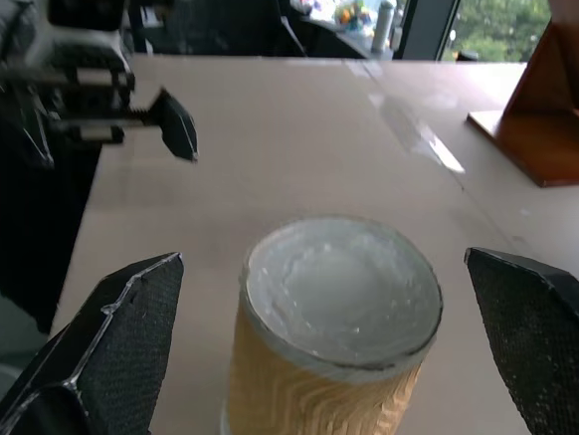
[request] How far off is the surface at (x=87, y=98) from the surface at (x=537, y=333) in cm? Answer in a sentence.
[reply] The 3D distance between the surface at (x=537, y=333) and the surface at (x=87, y=98) comes to 25.1 centimeters.
[request] delta depth the surface at (x=87, y=98) vs the surface at (x=137, y=409) in cm? Answer in a sentence.
[reply] The extra depth of the surface at (x=87, y=98) over the surface at (x=137, y=409) is 16.3 centimeters.
[request] how far away is the surface at (x=64, y=346) from the camera in this shot
Use cm. Answer in a sentence.
[reply] In camera coordinates, the surface at (x=64, y=346) has a depth of 6.1 centimeters.
[request] Give me the depth of the surface at (x=537, y=333). Use cm. Answer in a sentence.
[reply] The range from the camera to the surface at (x=537, y=333) is 7.3 centimeters.
[request] Checking: how far is the surface at (x=69, y=54) from my camera right now in cm? Answer in a sentence.
[reply] The camera's distance to the surface at (x=69, y=54) comes out to 23.1 centimeters.
[request] Let me know whether the surface at (x=552, y=258) is farther from the camera than 15 centimeters.
[reply] yes
